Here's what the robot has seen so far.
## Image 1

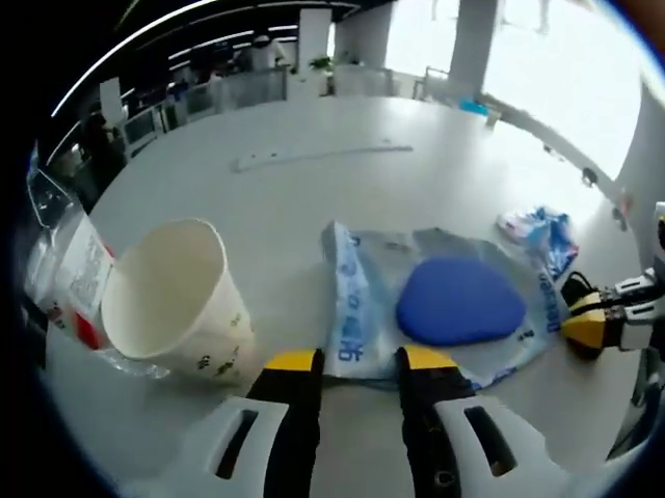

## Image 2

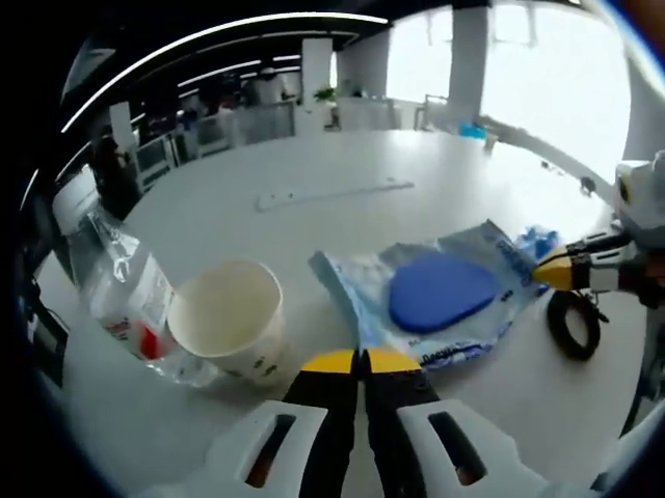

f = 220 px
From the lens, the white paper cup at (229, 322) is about 13.3 cm away.
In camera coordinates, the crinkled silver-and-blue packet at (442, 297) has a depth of 16.8 cm.
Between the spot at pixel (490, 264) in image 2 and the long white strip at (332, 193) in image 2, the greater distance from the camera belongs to the long white strip at (332, 193) in image 2.
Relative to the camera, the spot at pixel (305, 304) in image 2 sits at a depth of 20.1 cm.
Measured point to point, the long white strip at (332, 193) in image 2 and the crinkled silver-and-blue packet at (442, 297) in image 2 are 27.1 cm apart.
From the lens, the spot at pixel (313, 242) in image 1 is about 18.6 cm away.
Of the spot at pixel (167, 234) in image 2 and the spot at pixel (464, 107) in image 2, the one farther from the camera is the spot at pixel (464, 107) in image 2.
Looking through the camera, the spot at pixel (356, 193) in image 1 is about 23.7 cm away.
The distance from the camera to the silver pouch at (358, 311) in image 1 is 13.0 cm.
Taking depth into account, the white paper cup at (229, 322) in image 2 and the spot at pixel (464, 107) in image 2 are 215.5 cm apart.
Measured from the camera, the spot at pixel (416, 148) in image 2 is 64.2 cm away.
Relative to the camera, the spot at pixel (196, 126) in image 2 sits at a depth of 151.8 cm.
